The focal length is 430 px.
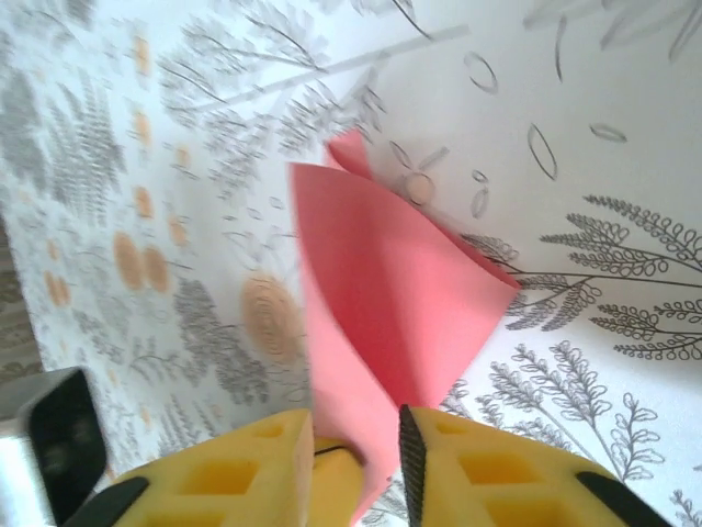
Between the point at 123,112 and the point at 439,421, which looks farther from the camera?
the point at 123,112

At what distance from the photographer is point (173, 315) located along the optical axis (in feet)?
0.829

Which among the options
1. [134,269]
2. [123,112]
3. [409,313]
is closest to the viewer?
[409,313]

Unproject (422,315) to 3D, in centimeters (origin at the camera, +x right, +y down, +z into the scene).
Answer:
(2.1, 1.6, 12.8)

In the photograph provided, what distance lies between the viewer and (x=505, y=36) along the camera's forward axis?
0.098 meters

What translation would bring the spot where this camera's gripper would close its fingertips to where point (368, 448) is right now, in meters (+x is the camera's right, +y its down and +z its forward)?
(0.004, 0.034, 0.066)

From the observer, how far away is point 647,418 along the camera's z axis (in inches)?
3.83

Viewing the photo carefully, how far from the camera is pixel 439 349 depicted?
129 millimetres

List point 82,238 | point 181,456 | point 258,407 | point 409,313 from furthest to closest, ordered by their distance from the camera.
point 82,238, point 258,407, point 409,313, point 181,456

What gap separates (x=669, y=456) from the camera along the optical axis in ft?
0.316

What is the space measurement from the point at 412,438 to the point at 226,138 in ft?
0.476

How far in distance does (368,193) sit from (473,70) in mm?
42

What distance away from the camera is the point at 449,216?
11.9 centimetres

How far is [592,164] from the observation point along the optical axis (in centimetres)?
9.3

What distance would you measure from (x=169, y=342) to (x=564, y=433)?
23.1 centimetres

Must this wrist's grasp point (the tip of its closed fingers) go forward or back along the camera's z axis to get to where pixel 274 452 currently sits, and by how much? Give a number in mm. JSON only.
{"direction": "back", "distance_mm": 24}

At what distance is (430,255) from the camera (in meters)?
0.122

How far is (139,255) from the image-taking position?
0.265m

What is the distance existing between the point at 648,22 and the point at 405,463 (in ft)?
0.321

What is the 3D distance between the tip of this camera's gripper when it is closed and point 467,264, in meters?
0.051

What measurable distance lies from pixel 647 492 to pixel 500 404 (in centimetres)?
3.8

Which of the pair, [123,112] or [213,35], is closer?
[213,35]

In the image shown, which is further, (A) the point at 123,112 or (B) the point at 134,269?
(B) the point at 134,269

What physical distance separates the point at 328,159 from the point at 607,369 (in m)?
0.101

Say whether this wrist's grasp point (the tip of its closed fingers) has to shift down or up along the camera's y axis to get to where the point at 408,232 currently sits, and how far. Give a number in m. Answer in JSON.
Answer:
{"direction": "up", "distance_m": 0.044}

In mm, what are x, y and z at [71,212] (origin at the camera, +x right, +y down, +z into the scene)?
(-222, -40, 334)

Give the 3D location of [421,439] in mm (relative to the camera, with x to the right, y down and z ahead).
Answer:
(12, 30, 73)
